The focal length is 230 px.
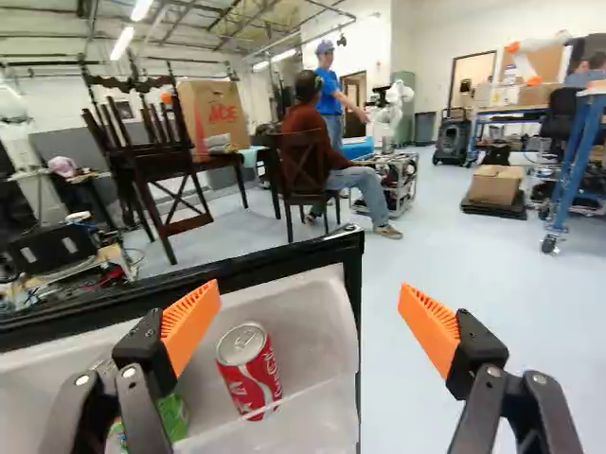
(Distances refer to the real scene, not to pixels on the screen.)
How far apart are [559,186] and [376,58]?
535.5 centimetres

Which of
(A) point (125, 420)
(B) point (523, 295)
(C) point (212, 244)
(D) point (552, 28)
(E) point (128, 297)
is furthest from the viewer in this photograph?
(D) point (552, 28)

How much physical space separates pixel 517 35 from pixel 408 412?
7.724 meters

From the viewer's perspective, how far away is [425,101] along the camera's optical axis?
622.1 cm

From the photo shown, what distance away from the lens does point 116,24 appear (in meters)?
5.112

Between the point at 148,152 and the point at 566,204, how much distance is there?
9.353ft

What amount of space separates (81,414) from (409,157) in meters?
2.566

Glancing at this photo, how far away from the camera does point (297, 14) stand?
602.6 centimetres

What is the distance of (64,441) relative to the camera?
7.2cm

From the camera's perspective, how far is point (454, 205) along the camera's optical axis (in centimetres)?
246.4

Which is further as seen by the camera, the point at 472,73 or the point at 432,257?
the point at 472,73

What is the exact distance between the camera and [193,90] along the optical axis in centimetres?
195.2

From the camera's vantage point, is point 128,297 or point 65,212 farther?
point 65,212

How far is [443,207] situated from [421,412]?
7.113 feet

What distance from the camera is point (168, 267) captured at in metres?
1.884

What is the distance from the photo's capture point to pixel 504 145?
3.375 m

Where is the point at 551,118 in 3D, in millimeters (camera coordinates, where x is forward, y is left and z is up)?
(2500, -2756, 1380)

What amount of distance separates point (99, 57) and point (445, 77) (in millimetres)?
8579

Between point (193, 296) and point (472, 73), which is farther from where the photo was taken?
point (472, 73)

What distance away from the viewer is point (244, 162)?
2105 millimetres

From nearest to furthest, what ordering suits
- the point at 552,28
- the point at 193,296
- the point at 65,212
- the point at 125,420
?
the point at 125,420 → the point at 193,296 → the point at 65,212 → the point at 552,28

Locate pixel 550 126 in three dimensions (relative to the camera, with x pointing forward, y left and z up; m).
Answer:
(2.518, -2.759, 1.298)

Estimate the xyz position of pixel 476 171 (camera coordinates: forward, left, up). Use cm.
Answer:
(233.8, -171.5, 69.3)
